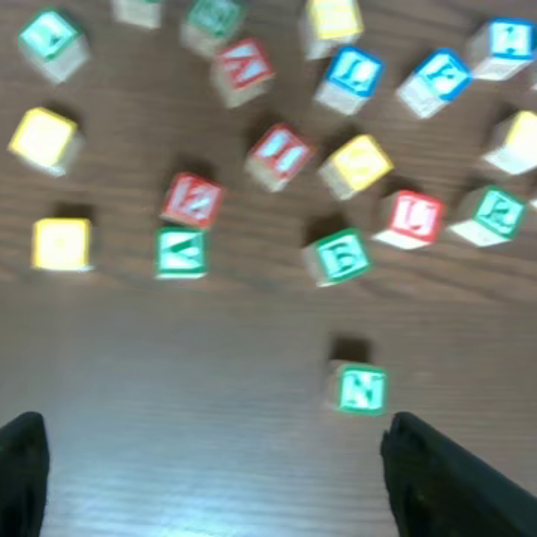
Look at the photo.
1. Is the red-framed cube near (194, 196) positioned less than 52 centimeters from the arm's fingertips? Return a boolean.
true
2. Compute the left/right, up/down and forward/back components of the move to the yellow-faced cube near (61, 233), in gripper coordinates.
9.5 centimeters left; 4.2 centimeters down; 21.3 centimeters forward
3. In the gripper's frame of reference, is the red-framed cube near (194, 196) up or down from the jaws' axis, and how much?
2.4 centimeters down
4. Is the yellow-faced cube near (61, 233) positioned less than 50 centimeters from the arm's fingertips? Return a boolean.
true
